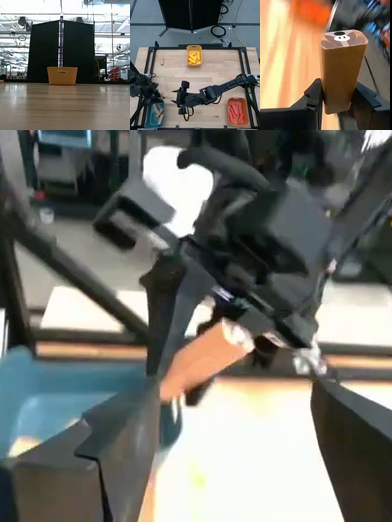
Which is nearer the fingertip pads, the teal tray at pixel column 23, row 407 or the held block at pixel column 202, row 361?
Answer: the held block
